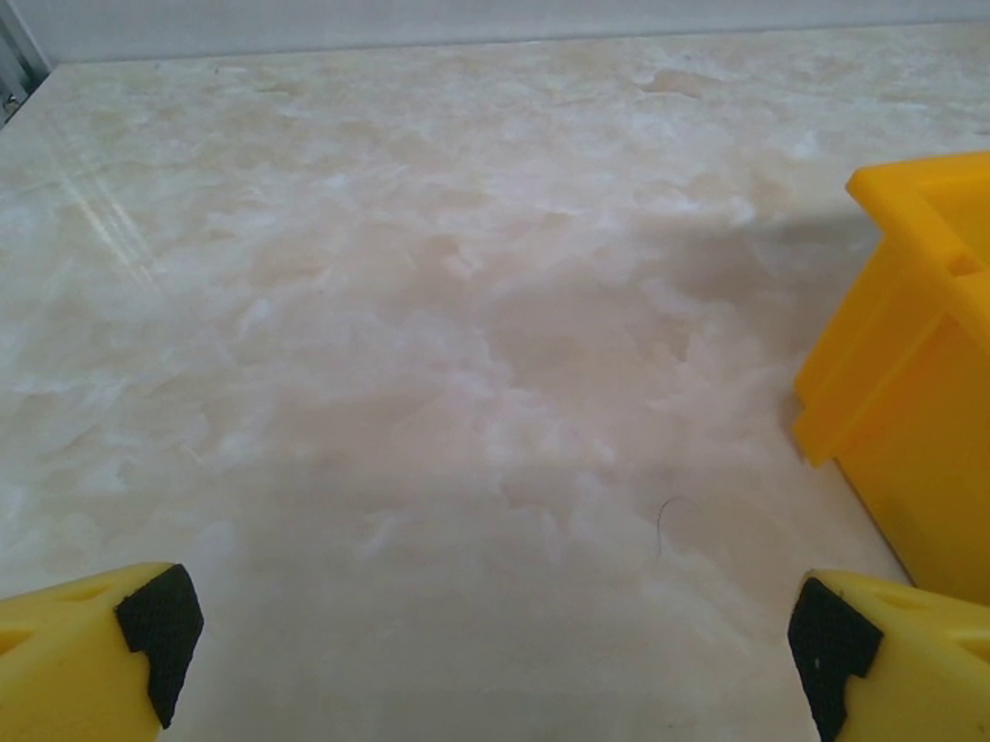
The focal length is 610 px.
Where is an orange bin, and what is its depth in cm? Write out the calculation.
Location: (891, 385)
Edges: (891, 164), (891, 544)
Span in pixels = 544 - 164 = 380 px
True span ≈ 10.0 cm
Distance = focal length × true span / span in pixels = 610 × 10.0 / 380 = 16.1 cm
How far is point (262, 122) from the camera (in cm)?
32.0
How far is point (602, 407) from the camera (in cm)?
20.0
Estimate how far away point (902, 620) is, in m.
0.073
